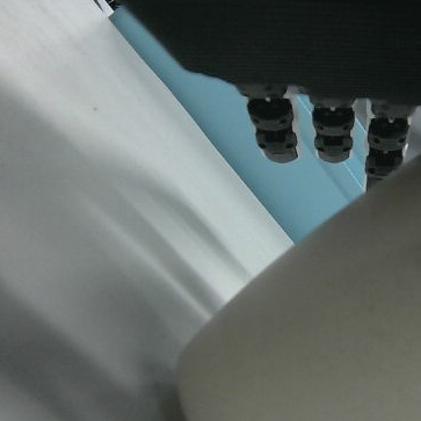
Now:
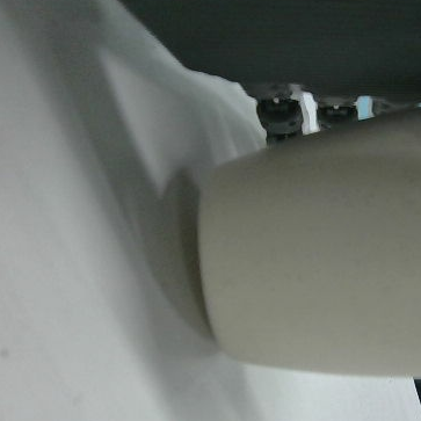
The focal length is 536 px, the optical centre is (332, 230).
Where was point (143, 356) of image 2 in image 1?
out of view
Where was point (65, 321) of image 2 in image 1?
out of view
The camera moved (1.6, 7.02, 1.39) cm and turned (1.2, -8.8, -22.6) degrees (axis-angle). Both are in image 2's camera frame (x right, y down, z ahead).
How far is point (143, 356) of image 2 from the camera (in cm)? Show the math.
Match in image 1: out of view, so can't triangulate
Estimated depth ≈ 11.3 cm
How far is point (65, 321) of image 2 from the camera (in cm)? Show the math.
Match in image 1: out of view, so can't triangulate
Estimated depth ≈ 9.3 cm
